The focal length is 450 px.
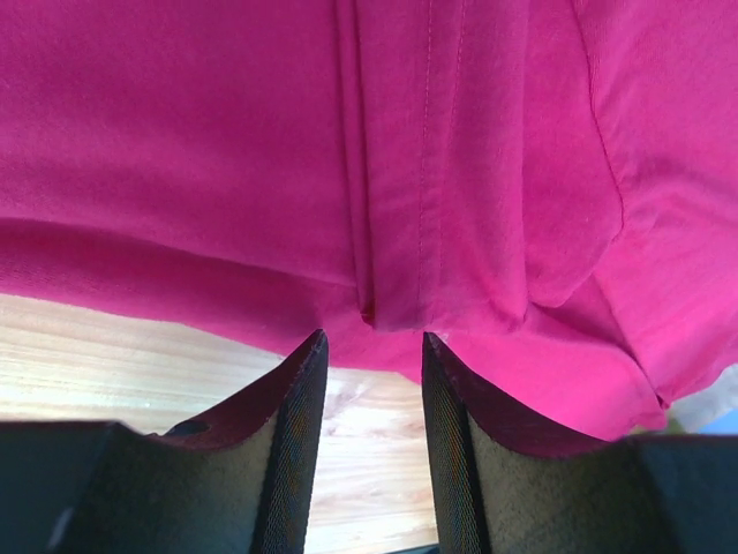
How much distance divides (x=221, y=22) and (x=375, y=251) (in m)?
0.077

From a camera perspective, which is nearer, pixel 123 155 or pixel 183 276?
pixel 123 155

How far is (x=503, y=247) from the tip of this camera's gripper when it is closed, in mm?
57

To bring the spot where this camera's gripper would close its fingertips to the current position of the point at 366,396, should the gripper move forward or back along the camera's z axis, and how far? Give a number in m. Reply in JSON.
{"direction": "forward", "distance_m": 0.093}

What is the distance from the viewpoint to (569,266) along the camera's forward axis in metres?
0.194

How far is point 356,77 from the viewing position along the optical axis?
0.118 m

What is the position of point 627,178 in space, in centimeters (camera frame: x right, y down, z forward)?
(10.1, -4.1, 18.0)

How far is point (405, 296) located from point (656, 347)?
26.5 centimetres

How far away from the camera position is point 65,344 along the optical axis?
5.69 inches

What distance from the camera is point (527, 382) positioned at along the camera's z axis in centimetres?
29.3

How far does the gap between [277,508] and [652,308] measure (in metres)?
0.284

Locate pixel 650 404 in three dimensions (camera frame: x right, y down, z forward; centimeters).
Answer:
(25.4, 11.5, 41.2)

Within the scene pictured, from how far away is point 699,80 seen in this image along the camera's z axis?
0.528ft

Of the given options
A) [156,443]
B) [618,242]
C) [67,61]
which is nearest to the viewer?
[156,443]

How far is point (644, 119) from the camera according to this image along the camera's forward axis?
165mm

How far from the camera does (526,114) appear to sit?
0.146 meters

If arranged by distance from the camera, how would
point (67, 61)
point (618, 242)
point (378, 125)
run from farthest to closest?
point (618, 242), point (378, 125), point (67, 61)

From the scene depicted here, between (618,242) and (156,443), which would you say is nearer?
(156,443)

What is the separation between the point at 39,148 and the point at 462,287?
0.132m

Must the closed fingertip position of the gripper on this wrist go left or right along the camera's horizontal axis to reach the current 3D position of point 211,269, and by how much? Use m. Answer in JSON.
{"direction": "left", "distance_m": 0.051}

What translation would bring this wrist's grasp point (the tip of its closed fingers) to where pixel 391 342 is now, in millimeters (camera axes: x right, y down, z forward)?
(7, 6, 43)

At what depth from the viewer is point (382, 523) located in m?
0.445

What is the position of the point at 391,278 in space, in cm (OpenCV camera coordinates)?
(0.5, -0.1, 15.3)

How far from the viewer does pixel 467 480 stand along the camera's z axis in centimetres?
7.3

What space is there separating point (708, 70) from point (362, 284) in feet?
0.475

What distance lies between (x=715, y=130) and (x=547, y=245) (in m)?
0.082

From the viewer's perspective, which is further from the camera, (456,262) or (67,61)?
(456,262)
